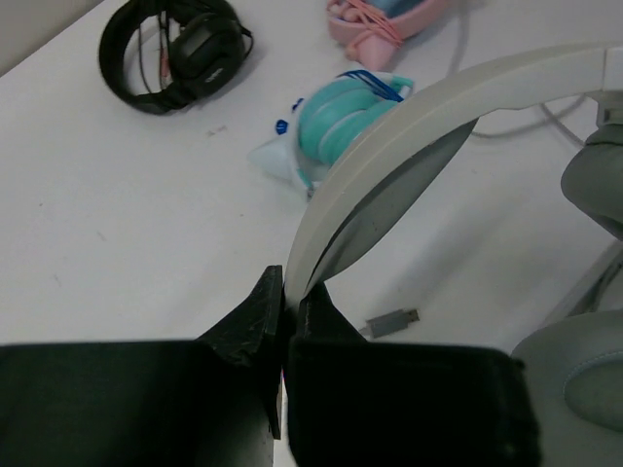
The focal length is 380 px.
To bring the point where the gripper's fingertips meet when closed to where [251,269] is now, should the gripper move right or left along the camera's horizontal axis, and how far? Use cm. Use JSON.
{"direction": "left", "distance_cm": 5.4}

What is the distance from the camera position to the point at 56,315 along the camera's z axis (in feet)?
1.298

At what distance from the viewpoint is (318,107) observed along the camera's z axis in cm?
35.4

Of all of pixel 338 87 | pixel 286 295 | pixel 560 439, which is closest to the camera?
pixel 286 295

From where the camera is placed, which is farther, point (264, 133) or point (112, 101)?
point (112, 101)

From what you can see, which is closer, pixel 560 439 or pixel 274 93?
pixel 560 439

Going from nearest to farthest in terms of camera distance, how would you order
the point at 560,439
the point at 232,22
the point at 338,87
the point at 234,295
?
the point at 560,439, the point at 338,87, the point at 234,295, the point at 232,22

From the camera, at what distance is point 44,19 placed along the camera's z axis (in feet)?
1.709

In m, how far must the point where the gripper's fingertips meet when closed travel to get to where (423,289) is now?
0.239

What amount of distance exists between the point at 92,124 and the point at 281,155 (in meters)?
0.279

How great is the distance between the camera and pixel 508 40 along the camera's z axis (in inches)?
17.33

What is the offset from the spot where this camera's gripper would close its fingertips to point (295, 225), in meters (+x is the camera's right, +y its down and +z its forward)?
(-0.011, -0.029, 0.246)

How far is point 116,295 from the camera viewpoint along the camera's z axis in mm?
395

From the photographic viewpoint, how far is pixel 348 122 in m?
0.347

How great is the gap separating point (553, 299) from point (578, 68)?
322 millimetres

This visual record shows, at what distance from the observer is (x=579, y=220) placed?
36.2 centimetres

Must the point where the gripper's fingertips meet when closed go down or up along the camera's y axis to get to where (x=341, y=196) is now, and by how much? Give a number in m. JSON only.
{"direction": "up", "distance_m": 0.027}

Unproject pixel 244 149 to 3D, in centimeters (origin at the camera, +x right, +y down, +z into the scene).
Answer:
(-7.6, -10.0, 43.5)

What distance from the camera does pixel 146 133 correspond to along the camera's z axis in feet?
1.510

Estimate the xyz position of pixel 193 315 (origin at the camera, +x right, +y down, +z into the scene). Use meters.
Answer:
(-0.117, 0.078, 0.377)

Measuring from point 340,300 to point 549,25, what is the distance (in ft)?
1.318

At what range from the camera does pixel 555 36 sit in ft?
1.422

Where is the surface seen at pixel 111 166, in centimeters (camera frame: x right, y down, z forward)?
(-23.7, -8.3, 45.0)

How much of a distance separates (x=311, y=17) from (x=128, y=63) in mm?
245

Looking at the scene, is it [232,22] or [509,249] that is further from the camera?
[232,22]

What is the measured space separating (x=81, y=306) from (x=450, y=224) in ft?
1.270

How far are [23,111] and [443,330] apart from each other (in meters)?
0.579
